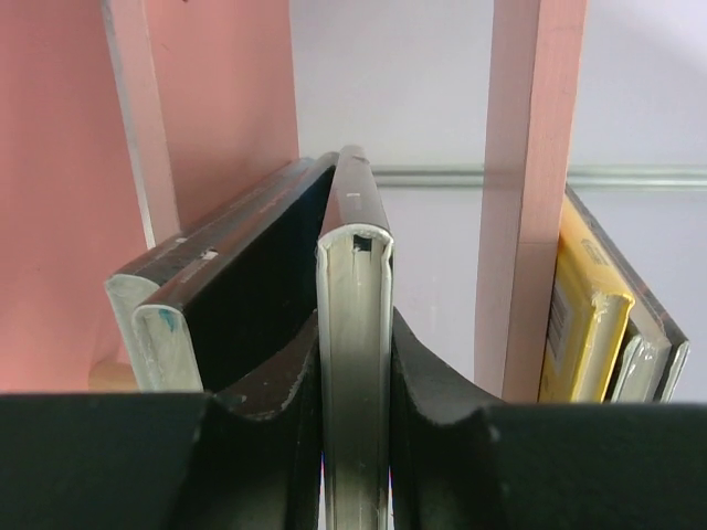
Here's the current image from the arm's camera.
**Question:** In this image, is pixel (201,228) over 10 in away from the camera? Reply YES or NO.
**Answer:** NO

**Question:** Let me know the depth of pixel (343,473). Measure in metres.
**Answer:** about 0.106 m

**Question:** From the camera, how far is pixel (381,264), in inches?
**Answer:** about 3.7 in

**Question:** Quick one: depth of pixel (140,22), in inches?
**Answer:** about 6.8 in

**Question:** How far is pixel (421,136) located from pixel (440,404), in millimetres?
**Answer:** about 594 mm

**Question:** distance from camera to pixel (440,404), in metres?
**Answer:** about 0.074 m

